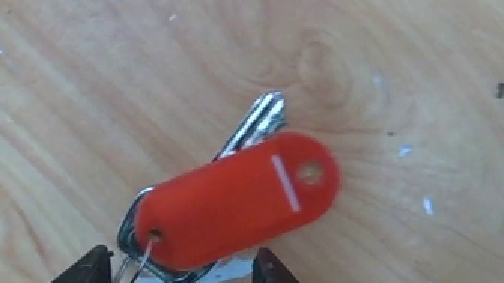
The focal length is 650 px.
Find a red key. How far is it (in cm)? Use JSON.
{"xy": [258, 193], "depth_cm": 14.1}
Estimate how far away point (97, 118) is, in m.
0.154
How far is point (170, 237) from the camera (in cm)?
14.4
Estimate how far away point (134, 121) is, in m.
0.153
